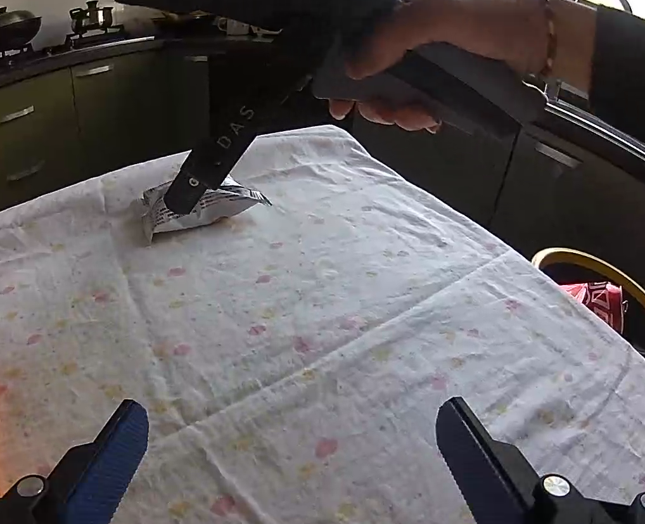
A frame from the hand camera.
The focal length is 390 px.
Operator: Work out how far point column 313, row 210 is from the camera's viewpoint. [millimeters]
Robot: 314 mm
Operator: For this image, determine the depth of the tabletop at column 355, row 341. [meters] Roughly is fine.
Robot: 0.20 m
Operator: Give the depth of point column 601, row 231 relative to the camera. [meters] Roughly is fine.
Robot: 0.63 m
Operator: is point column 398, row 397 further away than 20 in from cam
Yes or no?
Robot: no
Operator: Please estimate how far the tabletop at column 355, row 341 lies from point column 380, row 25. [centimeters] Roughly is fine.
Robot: 15 cm
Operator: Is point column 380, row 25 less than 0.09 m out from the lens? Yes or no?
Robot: no
